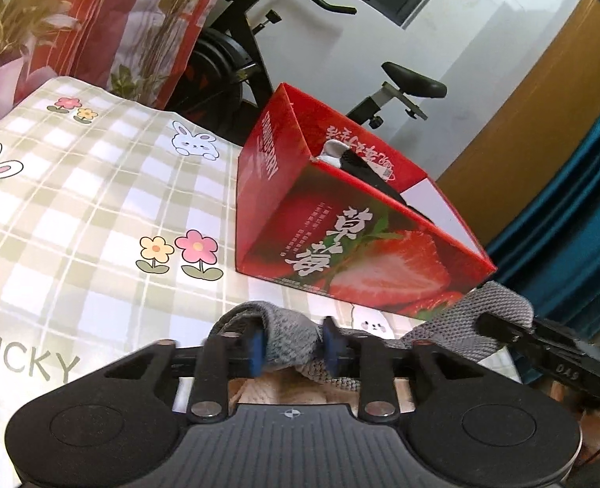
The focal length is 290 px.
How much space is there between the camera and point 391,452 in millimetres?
44

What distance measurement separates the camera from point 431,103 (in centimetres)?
111.0

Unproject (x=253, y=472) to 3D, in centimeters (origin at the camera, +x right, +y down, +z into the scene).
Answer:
(-0.8, 4.0, 4.0)

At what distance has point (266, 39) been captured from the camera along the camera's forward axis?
1.040 metres

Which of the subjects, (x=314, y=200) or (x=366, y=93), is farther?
(x=366, y=93)

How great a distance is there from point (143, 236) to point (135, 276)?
0.043 metres

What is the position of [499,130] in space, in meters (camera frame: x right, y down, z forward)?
(0.570, -0.326, 0.650)

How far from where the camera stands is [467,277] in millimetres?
329

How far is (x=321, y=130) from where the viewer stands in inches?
16.11

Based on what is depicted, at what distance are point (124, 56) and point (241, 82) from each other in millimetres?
511

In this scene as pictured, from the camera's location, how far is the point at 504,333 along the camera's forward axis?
0.195 m

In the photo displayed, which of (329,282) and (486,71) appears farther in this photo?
(486,71)

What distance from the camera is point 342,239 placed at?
25.1 centimetres

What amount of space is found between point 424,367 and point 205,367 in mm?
63

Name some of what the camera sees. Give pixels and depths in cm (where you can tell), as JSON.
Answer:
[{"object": "teal curtain", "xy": [565, 231]}, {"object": "grey knit sock", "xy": [294, 340], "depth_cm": 12.9}]

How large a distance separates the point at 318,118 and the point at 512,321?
353 mm

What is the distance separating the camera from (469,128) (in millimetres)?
837

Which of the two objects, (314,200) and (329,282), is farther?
(329,282)
